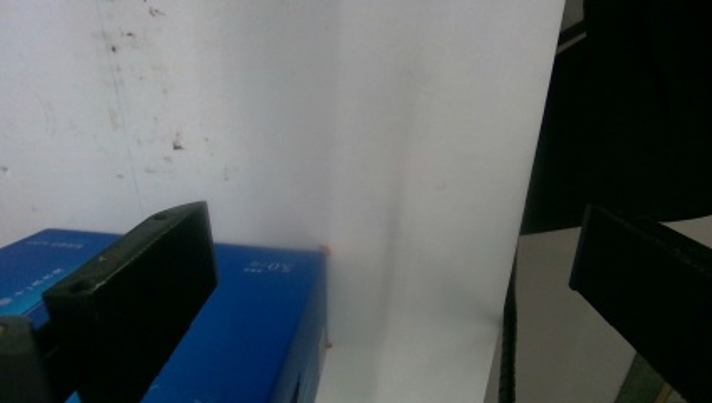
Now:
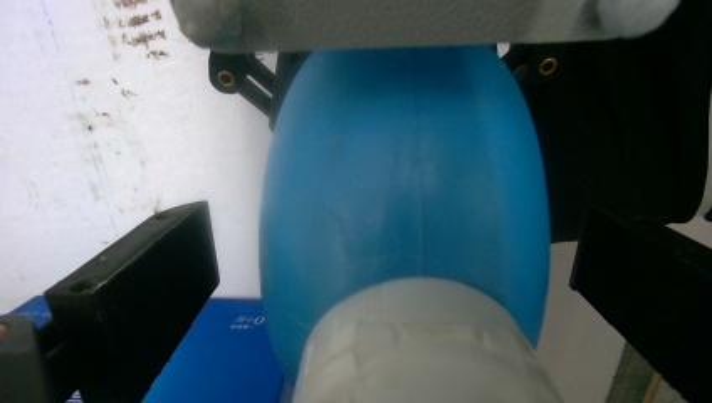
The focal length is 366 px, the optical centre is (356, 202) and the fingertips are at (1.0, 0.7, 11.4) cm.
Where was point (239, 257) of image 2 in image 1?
[256, 201]
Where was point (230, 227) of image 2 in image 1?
[252, 167]
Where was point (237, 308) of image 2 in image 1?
[249, 254]
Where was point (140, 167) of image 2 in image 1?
[162, 95]
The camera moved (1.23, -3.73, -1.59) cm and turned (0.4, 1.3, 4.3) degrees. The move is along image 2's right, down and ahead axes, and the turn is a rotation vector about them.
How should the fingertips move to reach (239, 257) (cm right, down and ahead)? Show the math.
In image 1: (256, 201)
Lens distortion: small
With the camera's turn undone = (256, 201) rotated by (-0.4, -1.3, -4.3) degrees = (247, 211)
Parallax in y = 211 - 257 = -46 px
Pixels from centre = 211 - 202 = 9 px
Depth = (focal length · move down - pixels from centre · move ahead) / parallax = (366 · (-3.73) - 9 · (-1.59)) / (-46) = (-1365.18 - (-14.31)) / (-46) = -1350.87 / (-46) = 29.4 cm
Right of the camera = (x - centre x) · depth / focal length = (239 - 356) · 29.4 / 366 = -9.4 cm
Down from the camera = (y - centre y) · depth / focal length = (257 - 202) · 29.4 / 366 = 4.4 cm
From the fingertips = (right, down, depth) - fingertips = (-9.4, 4.4, 29.4) - (1.0, 0.7, 11.4) = (-10.4, 3.7, 18.0) cm
Would the fingertips close on that exact spot? no
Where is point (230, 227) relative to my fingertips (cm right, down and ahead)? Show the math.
In image 1: (252, 167)
Lens distortion: small
With the camera's turn undone = (252, 167) rotated by (-0.4, -1.3, -4.3) degrees = (241, 178)
Parallax in y = 178 - 227 = -49 px
Pixels from centre = 178 - 202 = -24 px
Depth = (focal length · move down - pixels from centre · move ahead) / parallax = (366 · (-3.73) - (-24) · (-1.59)) / (-49) = (-1365.18 - 38.16) / (-49) = -1403.34 / (-49) = 28.6 cm
Right of the camera = (x - centre x) · depth / focal length = (230 - 356) · 28.6 / 366 = -9.8 cm
Down from the camera = (y - centre y) · depth / focal length = (227 - 202) · 28.6 / 366 = 2.0 cm
From the fingertips = (right, down, depth) - fingertips = (-9.8, 2.0, 28.6) - (1.0, 0.7, 11.4) = (-10.8, 1.3, 17.2) cm
Would the fingertips close on that exact spot? no
